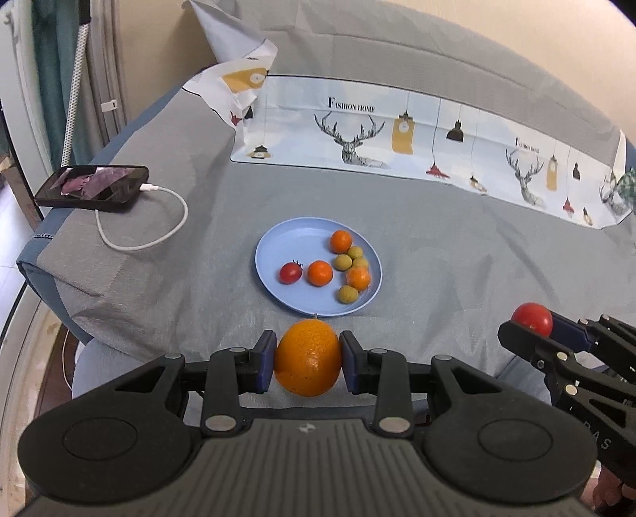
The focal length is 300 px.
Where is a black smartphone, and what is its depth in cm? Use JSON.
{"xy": [91, 187], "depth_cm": 27.1}
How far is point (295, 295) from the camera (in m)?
0.42
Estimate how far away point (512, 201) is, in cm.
71.7
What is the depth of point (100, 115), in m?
0.65
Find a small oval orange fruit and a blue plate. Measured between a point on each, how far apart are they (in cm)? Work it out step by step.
Small oval orange fruit: at (341, 241), depth: about 47.6 cm
Blue plate: at (301, 239), depth: about 49.2 cm
Offset in the image plane: about 6.5 cm
Depth offset = 49.2 - 47.6 = 1.6 cm
Straight-line distance = sqrt(offset in the image plane^2 + depth offset^2) = sqrt(6.5^2 + 1.6^2) = 6.7 cm
